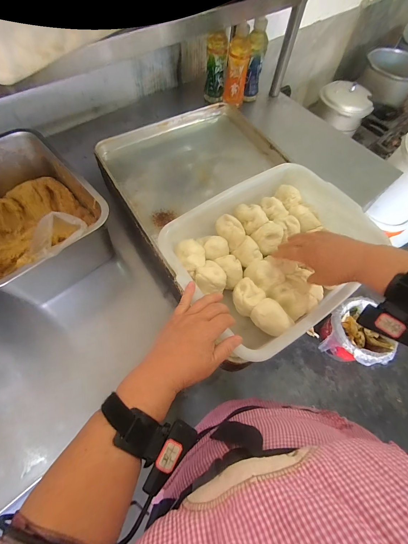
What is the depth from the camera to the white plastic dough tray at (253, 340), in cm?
46.8
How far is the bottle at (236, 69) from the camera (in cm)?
83.8
